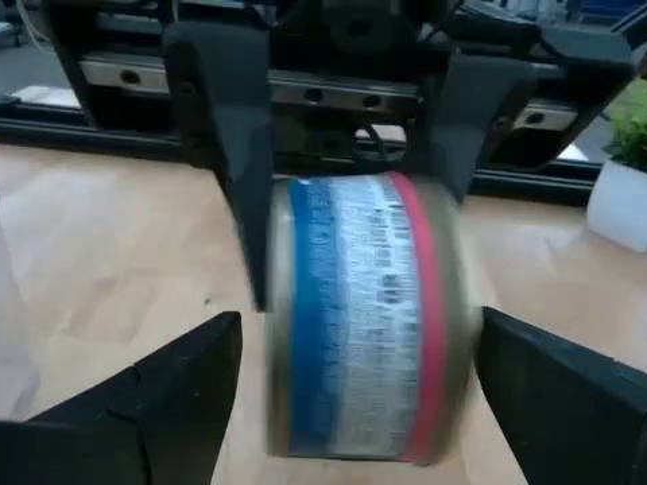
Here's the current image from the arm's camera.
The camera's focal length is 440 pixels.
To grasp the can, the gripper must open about 4.4 centimeters.
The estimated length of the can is 6.8 centimeters.
